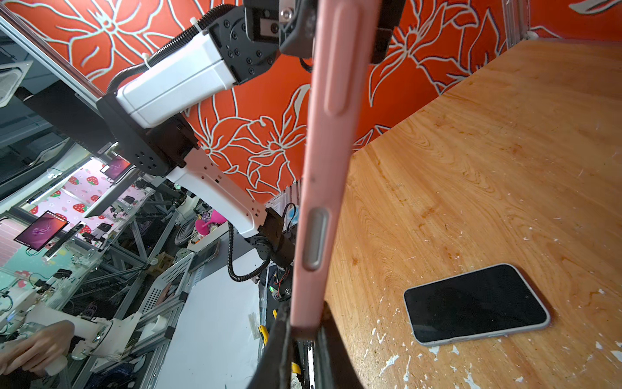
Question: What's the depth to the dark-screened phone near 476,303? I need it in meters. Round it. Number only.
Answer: 0.29

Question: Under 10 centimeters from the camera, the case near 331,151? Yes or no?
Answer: yes

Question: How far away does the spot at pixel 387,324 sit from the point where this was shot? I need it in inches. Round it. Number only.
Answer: 14

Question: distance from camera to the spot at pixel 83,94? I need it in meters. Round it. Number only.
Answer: 0.60

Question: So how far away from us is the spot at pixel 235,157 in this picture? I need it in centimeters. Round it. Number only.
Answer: 75

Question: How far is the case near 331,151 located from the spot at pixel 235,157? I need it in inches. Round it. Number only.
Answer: 29

